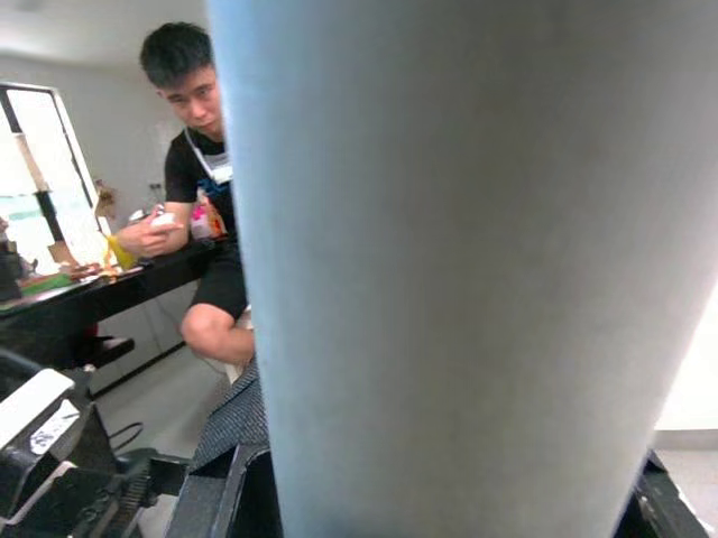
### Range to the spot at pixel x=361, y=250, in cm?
Looks like 5.7 cm.

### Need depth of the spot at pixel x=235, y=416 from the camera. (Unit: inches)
Somewhere near 3.1 in.

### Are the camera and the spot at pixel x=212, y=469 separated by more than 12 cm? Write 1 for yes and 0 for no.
0

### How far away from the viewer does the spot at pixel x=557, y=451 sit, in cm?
I'd estimate 6.1 cm.

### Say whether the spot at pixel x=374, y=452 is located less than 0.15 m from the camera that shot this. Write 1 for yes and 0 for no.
1

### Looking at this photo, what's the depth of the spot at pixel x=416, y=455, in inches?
Its depth is about 2.5 in.

